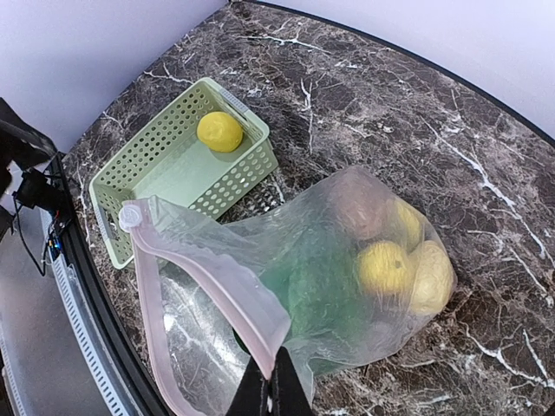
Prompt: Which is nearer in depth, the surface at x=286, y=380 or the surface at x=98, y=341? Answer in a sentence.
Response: The surface at x=286, y=380 is in front.

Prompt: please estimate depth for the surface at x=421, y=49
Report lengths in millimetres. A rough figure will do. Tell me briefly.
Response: Estimated at 456 mm.

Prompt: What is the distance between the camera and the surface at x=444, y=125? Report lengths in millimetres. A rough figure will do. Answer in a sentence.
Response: I'd estimate 392 mm.

